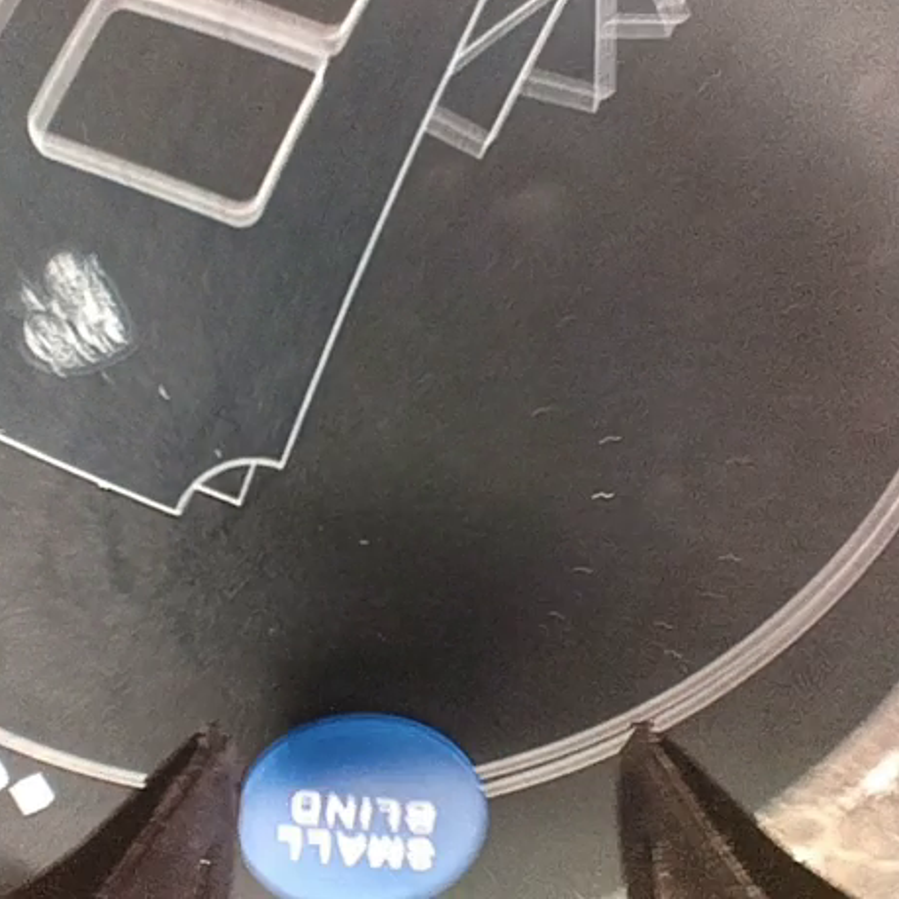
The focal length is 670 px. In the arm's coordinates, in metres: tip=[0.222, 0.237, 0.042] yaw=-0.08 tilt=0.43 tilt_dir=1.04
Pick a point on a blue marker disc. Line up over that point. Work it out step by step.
Blue marker disc: pixel (363, 805)
Going straight down, the gripper lands at: (405, 708)
Gap right in the image ~ -0.009 m
Gap up in the image ~ -0.019 m
Image right, in the arm's axes = (cos(yaw), sin(yaw)) = (cos(-0.08), sin(-0.08)) = (0.997, -0.080)
Image up, in the arm's axes = (-sin(yaw), cos(yaw)) = (0.080, 0.997)
Move = gap right * image right + gap up * image up = -0.009 * (0.997, -0.080) + (-0.019) * (0.080, 0.997) = (-0.010, -0.018) m
Goal = tip + move = (0.222, 0.237) + (-0.010, -0.018) = (0.212, 0.219) m
Length of the move = sqrt((-0.010)**2 + (-0.018)**2) = 0.021 m
Lined up before moving (within 0.02 m)? 0.021 >= 0.02, so no
